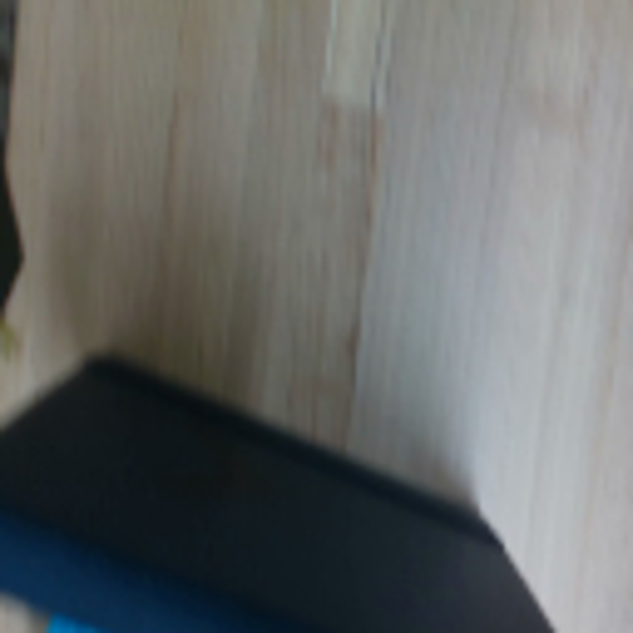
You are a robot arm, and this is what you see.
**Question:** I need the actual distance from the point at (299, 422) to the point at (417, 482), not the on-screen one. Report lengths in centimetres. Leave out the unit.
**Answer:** 6.6

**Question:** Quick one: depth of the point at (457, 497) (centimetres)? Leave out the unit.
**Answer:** 32.1

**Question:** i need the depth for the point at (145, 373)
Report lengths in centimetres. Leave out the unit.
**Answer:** 31.7

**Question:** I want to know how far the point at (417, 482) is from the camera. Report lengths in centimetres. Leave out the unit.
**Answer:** 32.0

